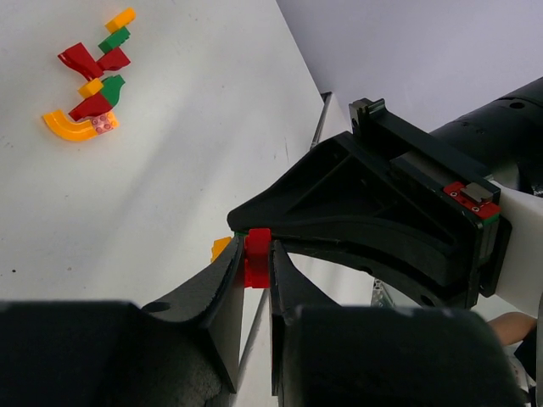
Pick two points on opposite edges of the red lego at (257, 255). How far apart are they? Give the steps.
Actual size ≈ 2.7 cm
Edge pixels: (257, 229), (257, 287)
Size in the image = 287 - 229 = 58 px
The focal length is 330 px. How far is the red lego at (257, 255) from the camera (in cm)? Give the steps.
Depth = focal length * actual size / size in the image = 330 * 2.7 / 58 = 15.4 cm
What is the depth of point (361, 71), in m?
0.753
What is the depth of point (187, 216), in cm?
41.1
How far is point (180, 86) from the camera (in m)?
0.417
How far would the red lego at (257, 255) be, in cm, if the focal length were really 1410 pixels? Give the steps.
Depth = focal length * actual size / size in the image = 1410 * 2.7 / 58 = 65.6 cm
